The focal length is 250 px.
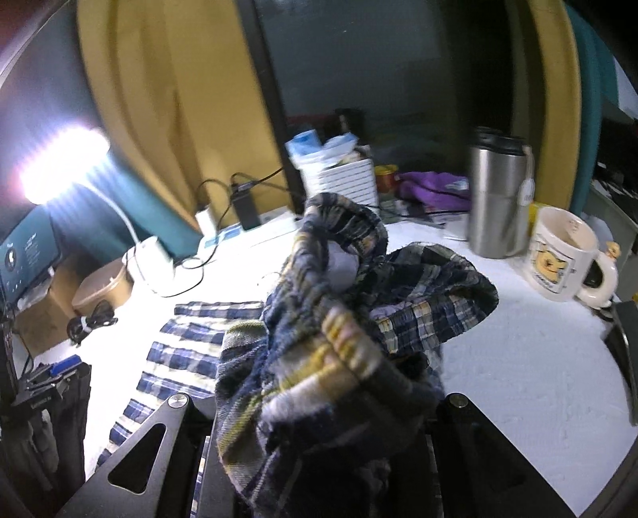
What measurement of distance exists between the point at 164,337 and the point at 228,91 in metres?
0.368

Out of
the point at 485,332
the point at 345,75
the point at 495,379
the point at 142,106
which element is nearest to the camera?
the point at 495,379

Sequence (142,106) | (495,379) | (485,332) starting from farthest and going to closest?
1. (142,106)
2. (485,332)
3. (495,379)

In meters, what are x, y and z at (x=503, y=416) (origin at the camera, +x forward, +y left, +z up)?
(0.139, -0.162, -0.125)

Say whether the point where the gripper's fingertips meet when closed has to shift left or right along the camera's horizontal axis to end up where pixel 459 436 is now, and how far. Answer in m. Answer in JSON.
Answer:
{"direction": "right", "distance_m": 0.040}

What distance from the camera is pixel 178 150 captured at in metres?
0.347

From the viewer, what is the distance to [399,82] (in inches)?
14.25

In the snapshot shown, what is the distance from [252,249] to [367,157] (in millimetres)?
249

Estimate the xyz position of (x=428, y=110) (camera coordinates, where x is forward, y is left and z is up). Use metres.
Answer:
(0.401, -0.240, 0.348)

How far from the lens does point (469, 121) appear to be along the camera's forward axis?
16.25 inches

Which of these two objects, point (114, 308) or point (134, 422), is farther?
point (114, 308)

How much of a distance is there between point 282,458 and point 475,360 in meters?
0.218

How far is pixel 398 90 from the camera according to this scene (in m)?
0.373

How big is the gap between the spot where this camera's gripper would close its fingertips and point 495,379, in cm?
18.2

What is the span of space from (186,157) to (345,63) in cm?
34.2

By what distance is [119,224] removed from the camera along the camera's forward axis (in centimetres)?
37.0

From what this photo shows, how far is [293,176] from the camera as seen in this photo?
0.421 meters

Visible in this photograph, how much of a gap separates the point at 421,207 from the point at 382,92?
9.67 inches

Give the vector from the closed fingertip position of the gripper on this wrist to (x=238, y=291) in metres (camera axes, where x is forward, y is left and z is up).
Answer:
(0.219, 0.115, 0.010)

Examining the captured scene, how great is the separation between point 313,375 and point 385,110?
507 mm

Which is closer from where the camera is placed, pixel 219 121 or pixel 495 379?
pixel 495 379

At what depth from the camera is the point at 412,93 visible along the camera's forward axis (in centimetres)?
37.7

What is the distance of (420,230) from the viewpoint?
1.169 ft

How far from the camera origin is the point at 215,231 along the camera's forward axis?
443 mm

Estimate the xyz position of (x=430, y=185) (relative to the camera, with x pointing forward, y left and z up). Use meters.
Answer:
(0.337, -0.177, 0.137)

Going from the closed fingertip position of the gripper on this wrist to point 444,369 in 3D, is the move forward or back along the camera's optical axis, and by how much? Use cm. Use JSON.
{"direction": "forward", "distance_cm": 6.5}

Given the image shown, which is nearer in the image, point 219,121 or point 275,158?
point 219,121
